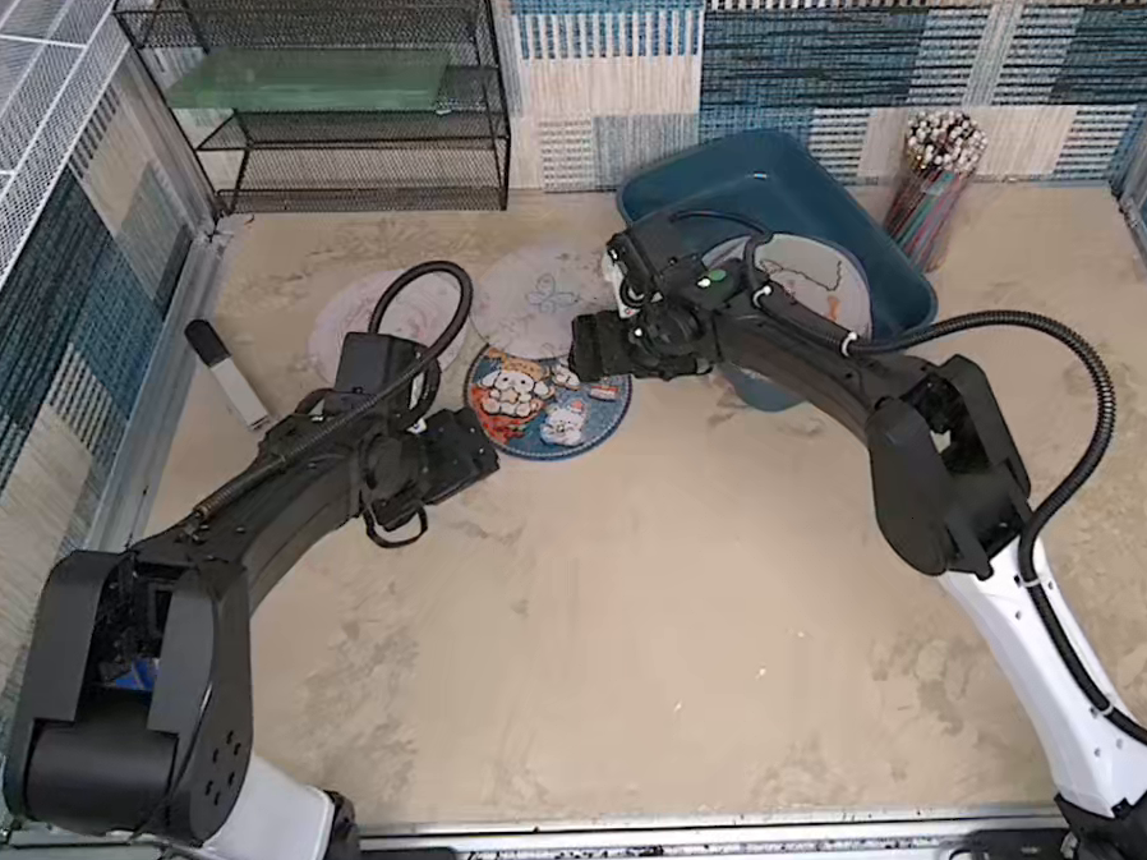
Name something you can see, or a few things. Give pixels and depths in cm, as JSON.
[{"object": "cup of colored pencils", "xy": [944, 146], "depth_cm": 102.7}, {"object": "green board on shelf", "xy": [230, 81], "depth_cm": 100.2}, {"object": "black wire shelf rack", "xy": [318, 74], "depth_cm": 102.7}]
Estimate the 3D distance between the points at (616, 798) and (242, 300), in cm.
69.5
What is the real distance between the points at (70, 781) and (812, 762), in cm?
58.0
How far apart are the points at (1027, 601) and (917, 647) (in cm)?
25.0
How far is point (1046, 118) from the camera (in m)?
1.197
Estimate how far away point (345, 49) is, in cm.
109.8
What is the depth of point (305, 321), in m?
1.113
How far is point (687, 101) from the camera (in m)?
1.171
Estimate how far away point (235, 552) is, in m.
0.509
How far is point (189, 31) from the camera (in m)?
1.030
